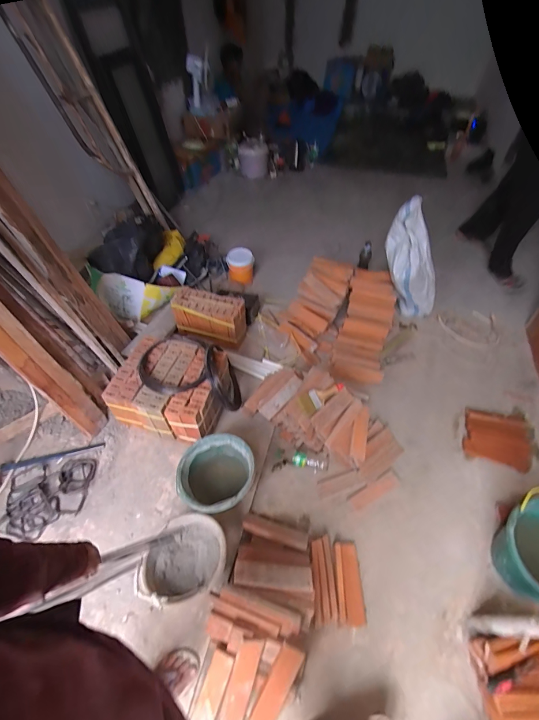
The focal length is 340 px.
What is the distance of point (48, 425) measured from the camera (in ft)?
4.60

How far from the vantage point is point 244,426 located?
1.41 metres

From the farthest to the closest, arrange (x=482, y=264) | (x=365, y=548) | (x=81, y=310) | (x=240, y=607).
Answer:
(x=482, y=264)
(x=81, y=310)
(x=365, y=548)
(x=240, y=607)

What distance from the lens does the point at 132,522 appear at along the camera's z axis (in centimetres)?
121.8

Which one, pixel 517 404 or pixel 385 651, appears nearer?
pixel 385 651

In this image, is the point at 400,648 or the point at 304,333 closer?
the point at 400,648

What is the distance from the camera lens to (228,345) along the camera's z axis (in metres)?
1.72

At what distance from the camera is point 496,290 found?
77.97 inches

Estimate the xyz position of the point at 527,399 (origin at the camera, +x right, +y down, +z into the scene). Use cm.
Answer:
(118.6, 17.9, 155.1)

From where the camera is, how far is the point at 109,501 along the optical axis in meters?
1.25

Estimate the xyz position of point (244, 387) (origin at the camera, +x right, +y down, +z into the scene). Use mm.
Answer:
(-119, 133, 1635)

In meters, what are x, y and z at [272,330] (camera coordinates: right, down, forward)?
(0.017, -0.155, 1.757)

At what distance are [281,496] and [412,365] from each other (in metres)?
0.87

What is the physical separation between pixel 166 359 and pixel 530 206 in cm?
209.0

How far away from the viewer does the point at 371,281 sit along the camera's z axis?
186.6 centimetres

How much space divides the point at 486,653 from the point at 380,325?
126.6cm

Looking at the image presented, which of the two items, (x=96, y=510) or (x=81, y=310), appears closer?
(x=96, y=510)

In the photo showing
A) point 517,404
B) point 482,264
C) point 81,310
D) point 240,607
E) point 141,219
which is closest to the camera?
point 240,607

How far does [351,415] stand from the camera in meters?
1.32

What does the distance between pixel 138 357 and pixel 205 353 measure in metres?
0.28

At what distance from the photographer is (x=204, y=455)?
1.25m

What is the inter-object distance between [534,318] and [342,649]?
5.725 ft

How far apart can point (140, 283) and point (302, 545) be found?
4.349ft
